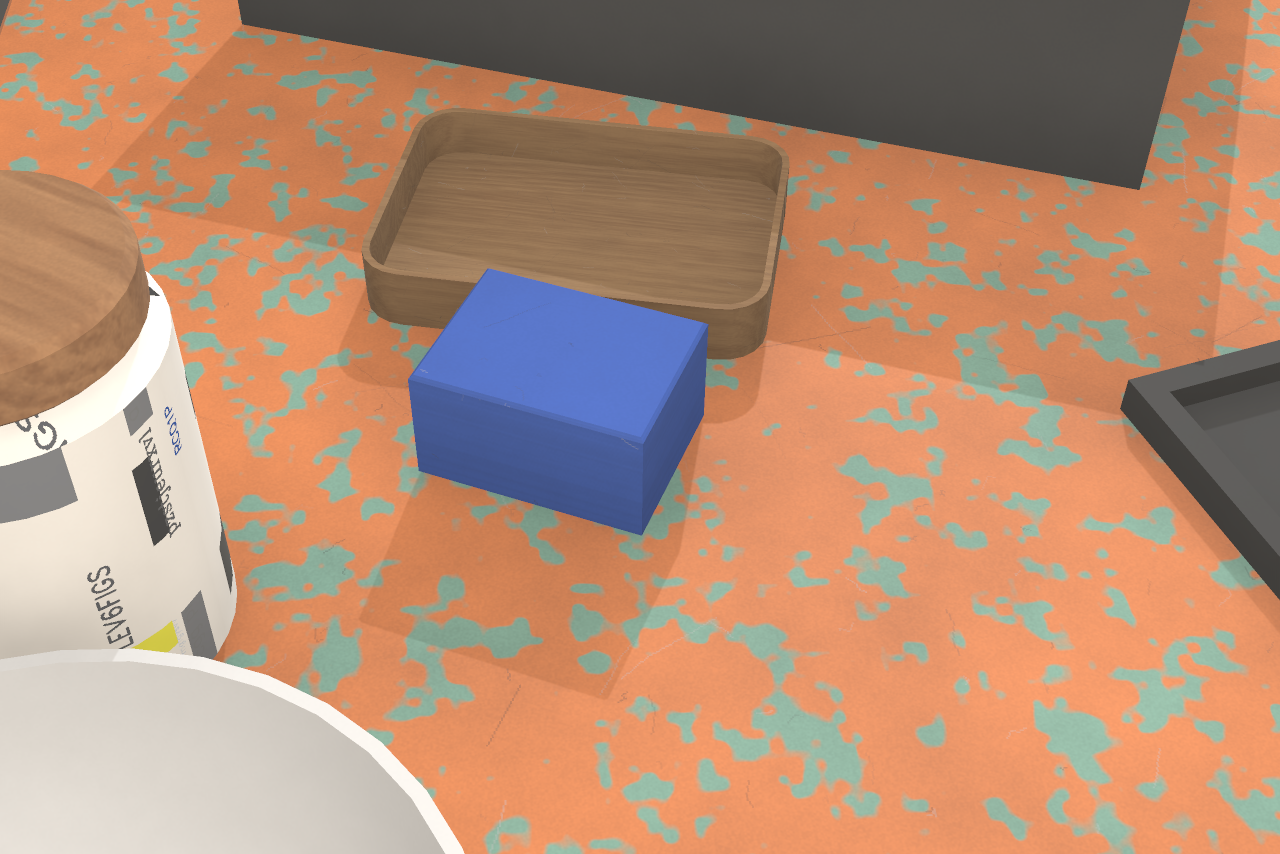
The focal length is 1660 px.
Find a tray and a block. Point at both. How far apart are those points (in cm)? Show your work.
Tray: at (582, 219), depth ≈ 48.3 cm
Block: at (560, 399), depth ≈ 38.4 cm
Difference in the image plane ≈ 5.4 cm
Depth difference = 48.3 − 38.4 = 9.9 cm
Straight-line distance = √(difference in the image plane² + depth difference²) = √(5.4² + 9.9²) = 11.3 cm
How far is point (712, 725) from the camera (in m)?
0.359
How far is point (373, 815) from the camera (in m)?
0.302
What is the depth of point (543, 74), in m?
0.540
